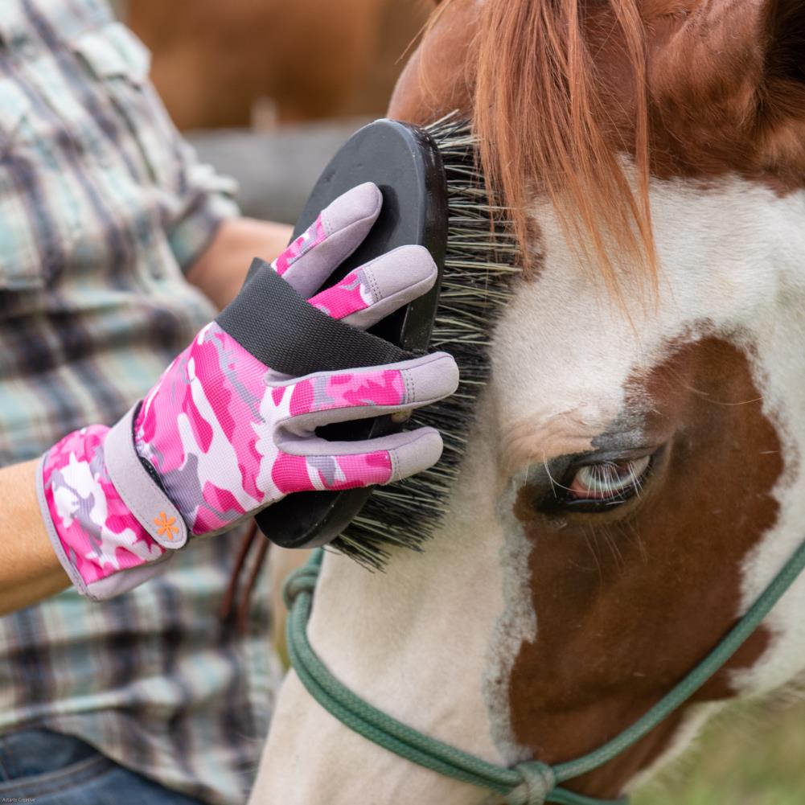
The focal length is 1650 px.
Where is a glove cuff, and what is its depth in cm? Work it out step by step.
Location: (105, 511)
Opposite edges: (78, 431), (131, 589)
Span in the image = √((131 - 78)² + (589 - 431)²) = 167 px
Physical span ≈ 7.8 cm
Distance from the camera = focal length · physical span / span in the image = 1650 · 7.8 / 167 = 77.1 cm
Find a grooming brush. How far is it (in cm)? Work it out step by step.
Location: (433, 322)
Opposite edges: (371, 564), (446, 117)
Span in the image = √((446 - 371)² + (564 - 117)²) = 453 px
Physical span ≈ 21.1 cm
Distance from the camera = focal length · physical span / span in the image = 1650 · 21.1 / 453 = 76.9 cm
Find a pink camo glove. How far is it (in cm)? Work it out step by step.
Location: (244, 422)
Opposite edges: (60, 557), (434, 280)
Span in the image = √((434 - 60)² + (557 - 280)²) = 465 px
Physical span ≈ 21.0 cm
Distance from the camera = focal length · physical span / span in the image = 1650 · 21.0 / 465 = 74.5 cm
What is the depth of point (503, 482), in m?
0.794
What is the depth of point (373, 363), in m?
0.728
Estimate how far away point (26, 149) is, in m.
0.996
